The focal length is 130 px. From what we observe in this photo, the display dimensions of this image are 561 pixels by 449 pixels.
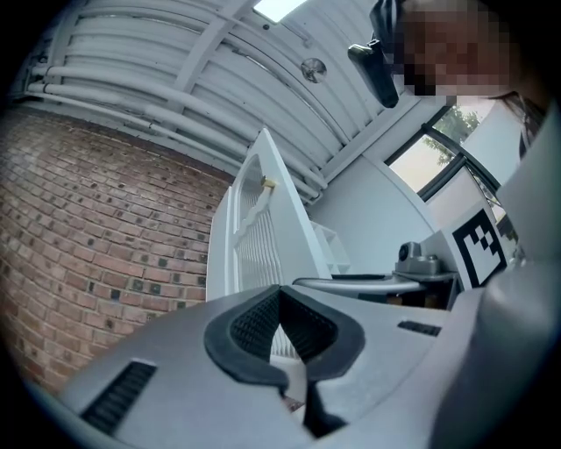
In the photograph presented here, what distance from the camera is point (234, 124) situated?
0.839m

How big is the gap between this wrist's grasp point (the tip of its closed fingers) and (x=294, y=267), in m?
0.043

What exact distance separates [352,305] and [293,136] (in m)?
1.697

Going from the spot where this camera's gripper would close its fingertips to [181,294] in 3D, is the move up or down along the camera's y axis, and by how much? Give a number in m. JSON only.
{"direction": "down", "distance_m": 0.255}

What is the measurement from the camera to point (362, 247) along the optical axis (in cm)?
124.4

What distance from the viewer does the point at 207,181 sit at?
0.940 meters

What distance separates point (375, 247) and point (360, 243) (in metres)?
0.165

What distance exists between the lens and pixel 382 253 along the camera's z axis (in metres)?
1.075

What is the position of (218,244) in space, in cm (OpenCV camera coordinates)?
(-22.8, 7.9, 45.9)

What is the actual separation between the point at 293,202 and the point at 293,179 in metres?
1.269

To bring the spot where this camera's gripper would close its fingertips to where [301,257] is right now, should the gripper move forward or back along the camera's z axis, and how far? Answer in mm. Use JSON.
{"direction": "forward", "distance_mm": 38}

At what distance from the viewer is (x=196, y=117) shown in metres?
0.968

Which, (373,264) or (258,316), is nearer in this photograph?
(258,316)

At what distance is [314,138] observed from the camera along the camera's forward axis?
1.446 metres

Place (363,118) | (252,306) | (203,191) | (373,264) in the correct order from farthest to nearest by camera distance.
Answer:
(363,118) → (373,264) → (203,191) → (252,306)

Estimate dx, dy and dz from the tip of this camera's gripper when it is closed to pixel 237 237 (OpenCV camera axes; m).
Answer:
(-0.127, -0.013, 0.248)

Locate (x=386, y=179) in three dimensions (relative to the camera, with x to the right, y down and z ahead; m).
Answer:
(1.171, -0.483, 1.199)

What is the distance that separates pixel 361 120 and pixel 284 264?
2.060m

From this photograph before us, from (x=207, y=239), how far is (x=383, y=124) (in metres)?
2.225

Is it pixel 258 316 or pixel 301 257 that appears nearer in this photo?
pixel 258 316

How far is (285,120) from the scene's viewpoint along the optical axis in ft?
4.014

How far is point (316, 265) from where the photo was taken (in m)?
0.126

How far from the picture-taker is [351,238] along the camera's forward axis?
4.477 feet

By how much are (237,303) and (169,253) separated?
662 mm

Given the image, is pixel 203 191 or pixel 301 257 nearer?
pixel 301 257

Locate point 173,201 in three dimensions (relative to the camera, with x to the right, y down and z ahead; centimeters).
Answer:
(-64.1, -12.9, 65.7)

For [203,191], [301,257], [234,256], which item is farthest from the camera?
[203,191]
